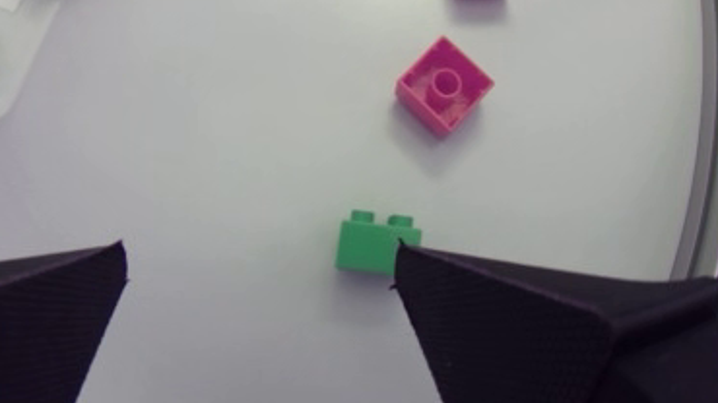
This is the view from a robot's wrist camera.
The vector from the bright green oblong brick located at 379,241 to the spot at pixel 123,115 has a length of 6 in.
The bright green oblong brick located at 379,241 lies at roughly 7 in from the camera.
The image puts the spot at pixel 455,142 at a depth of 8 in.
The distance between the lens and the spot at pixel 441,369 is 4 in.
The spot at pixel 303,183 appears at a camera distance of 8 in.
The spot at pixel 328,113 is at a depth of 8 in.
